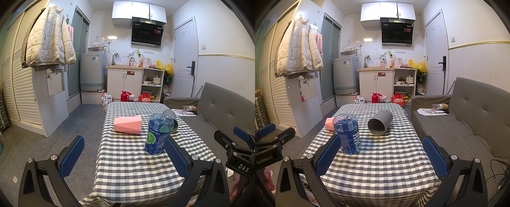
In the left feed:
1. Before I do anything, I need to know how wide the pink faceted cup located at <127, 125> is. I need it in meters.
0.058
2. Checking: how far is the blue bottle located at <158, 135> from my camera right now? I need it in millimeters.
225
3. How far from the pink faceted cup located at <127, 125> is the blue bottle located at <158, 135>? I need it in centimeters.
12.4
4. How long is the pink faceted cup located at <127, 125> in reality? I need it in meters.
0.094
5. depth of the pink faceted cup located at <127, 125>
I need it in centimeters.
32.6
